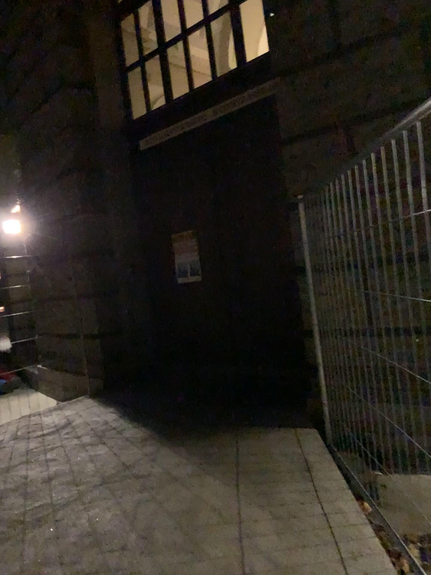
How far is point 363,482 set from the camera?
8.66 feet

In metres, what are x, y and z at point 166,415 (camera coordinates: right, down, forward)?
(-0.43, 1.20, 4.27)

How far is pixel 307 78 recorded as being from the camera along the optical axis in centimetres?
361

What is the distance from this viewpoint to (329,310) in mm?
3029

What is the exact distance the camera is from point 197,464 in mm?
3174

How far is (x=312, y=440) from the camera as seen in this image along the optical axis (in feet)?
10.9

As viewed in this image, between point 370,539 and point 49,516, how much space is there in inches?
69.8

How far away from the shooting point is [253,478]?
2.88 meters

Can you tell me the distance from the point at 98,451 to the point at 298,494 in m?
1.67

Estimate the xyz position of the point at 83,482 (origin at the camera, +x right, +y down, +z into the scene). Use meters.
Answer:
(-0.86, 1.32, 3.13)

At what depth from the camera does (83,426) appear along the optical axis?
4.25 metres

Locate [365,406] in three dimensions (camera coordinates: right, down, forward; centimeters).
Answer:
(79, 65, 250)

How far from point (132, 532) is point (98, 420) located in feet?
6.52

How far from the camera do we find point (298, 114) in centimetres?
369

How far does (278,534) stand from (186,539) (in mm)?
456

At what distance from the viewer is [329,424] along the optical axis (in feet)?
10.7
